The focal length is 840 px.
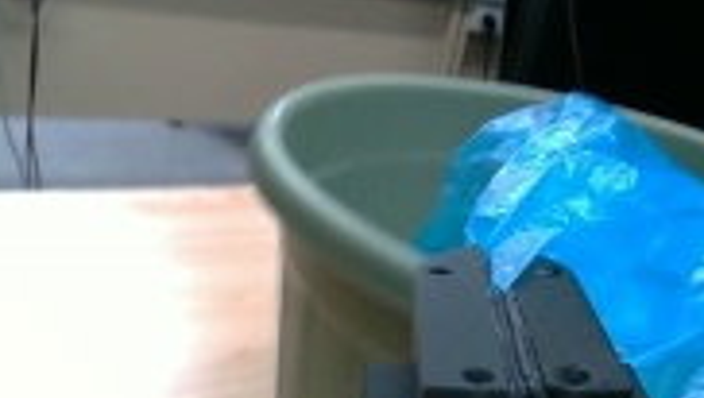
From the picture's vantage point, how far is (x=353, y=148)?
314mm

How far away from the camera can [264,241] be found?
641 millimetres

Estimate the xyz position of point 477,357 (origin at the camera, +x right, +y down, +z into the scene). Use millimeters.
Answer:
(13, 16, 84)

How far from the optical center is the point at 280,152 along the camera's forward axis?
0.739 feet

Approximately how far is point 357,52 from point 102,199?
1.442 meters

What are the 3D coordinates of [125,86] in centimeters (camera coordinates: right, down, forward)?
(-46.8, -23.0, 182.0)

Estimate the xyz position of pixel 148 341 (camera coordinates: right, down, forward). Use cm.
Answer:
(-11.6, 8.3, 48.9)

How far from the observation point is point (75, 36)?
173.1 cm

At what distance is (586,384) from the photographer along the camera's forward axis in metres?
0.078

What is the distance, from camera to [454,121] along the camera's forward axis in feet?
1.138

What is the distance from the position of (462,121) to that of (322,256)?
16.7cm

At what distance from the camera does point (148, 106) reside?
6.099ft

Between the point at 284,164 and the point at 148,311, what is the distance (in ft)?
1.091

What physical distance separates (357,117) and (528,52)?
152.8 centimetres

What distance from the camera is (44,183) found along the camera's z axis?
7.470 ft

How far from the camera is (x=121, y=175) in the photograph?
7.983ft
